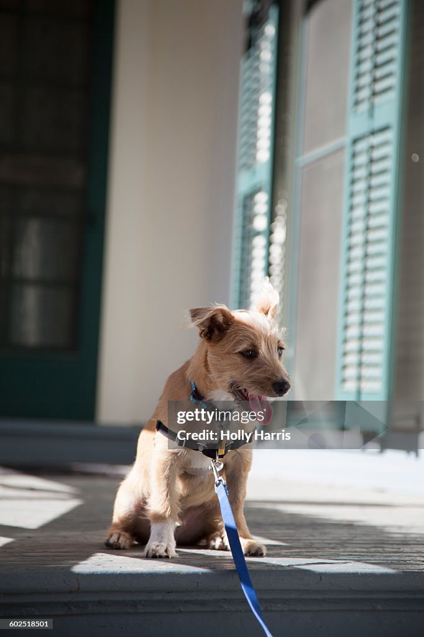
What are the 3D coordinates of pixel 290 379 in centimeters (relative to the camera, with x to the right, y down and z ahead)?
(22, 17, 210)

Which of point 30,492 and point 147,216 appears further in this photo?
point 147,216

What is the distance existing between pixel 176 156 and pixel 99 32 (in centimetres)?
110

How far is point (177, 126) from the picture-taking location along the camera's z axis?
5848 millimetres

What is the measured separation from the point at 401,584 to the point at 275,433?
2.96 feet

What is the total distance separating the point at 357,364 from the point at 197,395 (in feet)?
7.64

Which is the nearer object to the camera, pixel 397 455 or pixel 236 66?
pixel 397 455

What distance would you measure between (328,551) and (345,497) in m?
1.77

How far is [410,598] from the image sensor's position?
2.04m

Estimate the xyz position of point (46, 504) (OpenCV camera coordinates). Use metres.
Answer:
(-0.77, 0.87, 3.48)

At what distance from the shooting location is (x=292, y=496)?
409 centimetres

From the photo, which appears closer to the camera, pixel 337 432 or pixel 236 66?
pixel 337 432

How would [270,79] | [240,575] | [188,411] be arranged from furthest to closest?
[270,79], [188,411], [240,575]

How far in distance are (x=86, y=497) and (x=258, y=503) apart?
0.89 m

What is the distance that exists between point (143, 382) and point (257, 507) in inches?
92.3

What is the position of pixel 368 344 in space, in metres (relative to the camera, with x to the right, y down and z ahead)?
(0.89, 0.15, 4.23)

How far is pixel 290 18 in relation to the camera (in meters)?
5.24

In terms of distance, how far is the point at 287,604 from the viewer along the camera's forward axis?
6.45 feet

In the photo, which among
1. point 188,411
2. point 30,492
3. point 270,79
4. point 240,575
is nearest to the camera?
point 240,575

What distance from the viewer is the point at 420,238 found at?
13.5ft

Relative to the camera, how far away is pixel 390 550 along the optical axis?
7.92ft

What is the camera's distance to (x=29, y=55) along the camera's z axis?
5652mm

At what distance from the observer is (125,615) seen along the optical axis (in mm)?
1877
